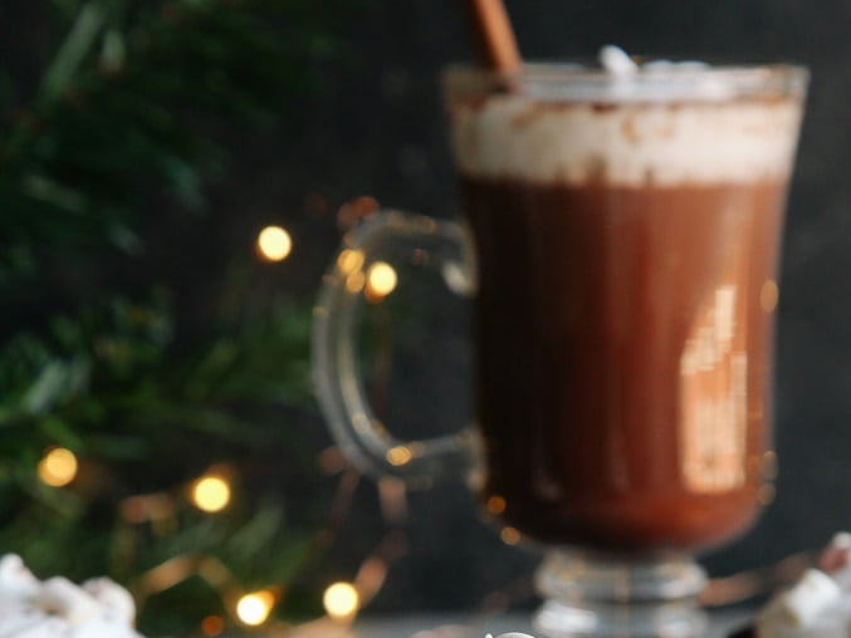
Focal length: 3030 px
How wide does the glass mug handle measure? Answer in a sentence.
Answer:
The real width of the glass mug handle is roughly 3.8 cm.
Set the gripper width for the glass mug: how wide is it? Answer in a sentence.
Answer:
The true width of the glass mug is 10.0 cm.
